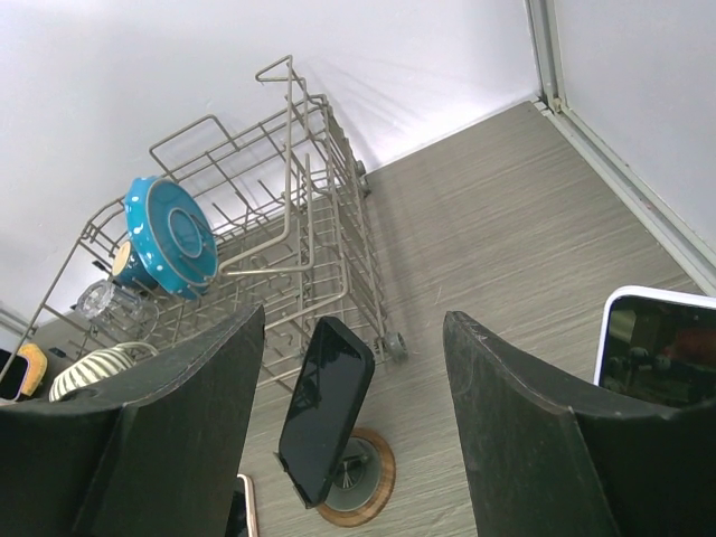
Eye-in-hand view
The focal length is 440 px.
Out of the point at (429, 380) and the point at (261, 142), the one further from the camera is the point at (261, 142).
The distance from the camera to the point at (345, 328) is 35 cm.
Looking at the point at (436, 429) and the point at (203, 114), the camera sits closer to the point at (436, 429).
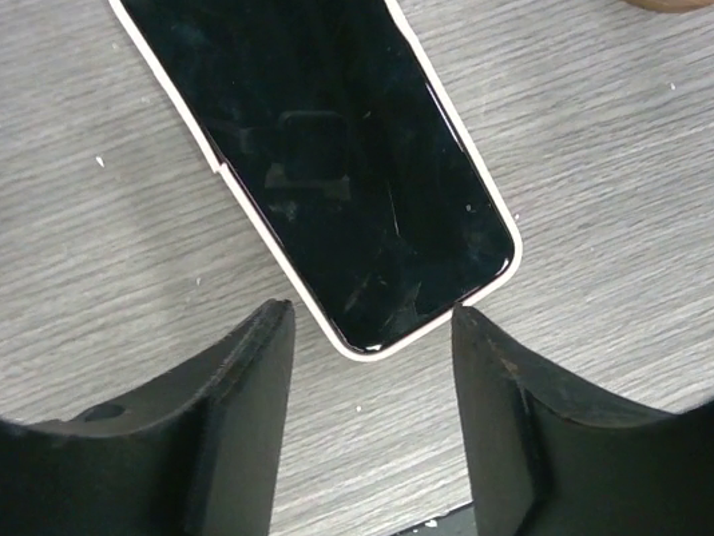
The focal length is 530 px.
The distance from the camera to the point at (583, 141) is 19 cm.
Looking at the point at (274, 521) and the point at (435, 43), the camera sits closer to the point at (435, 43).
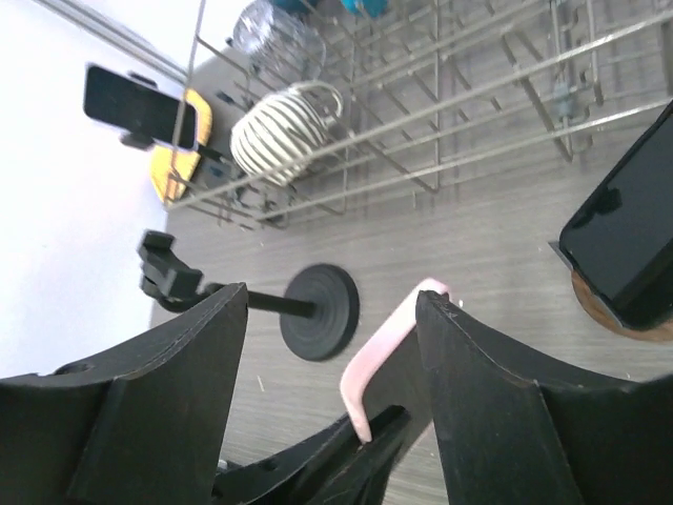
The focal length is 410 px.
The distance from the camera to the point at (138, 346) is 9 cm.
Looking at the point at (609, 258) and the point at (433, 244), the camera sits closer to the point at (609, 258).
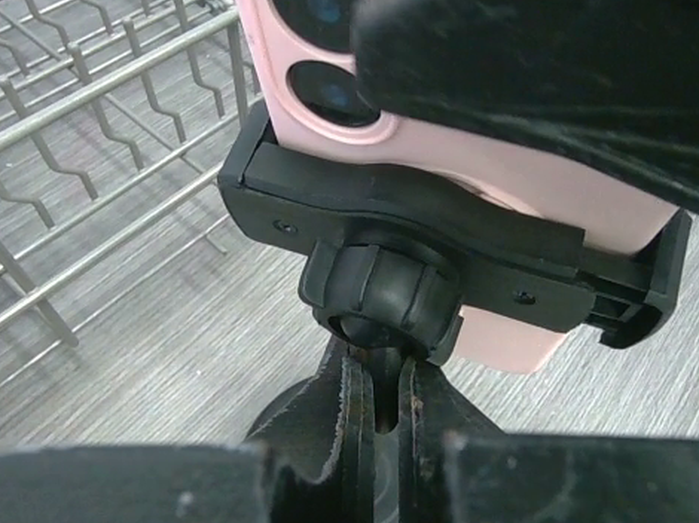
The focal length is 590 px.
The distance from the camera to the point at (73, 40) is 43 cm.
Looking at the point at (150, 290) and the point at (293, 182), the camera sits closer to the point at (293, 182).
